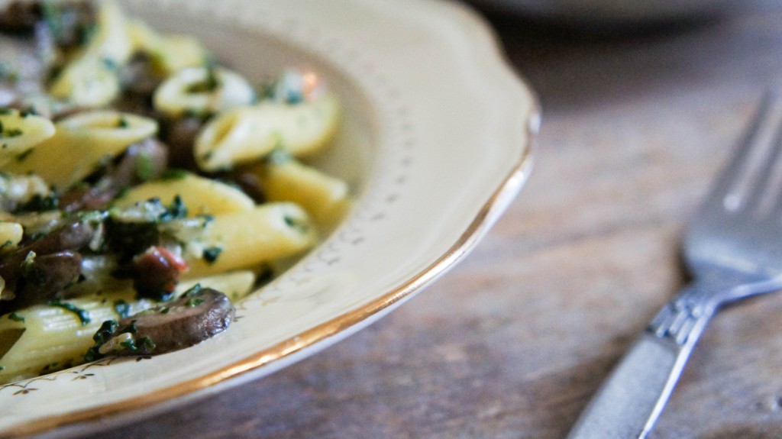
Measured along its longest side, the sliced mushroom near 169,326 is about 29 millimetres.
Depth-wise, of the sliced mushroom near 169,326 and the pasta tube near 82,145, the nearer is the sliced mushroom.
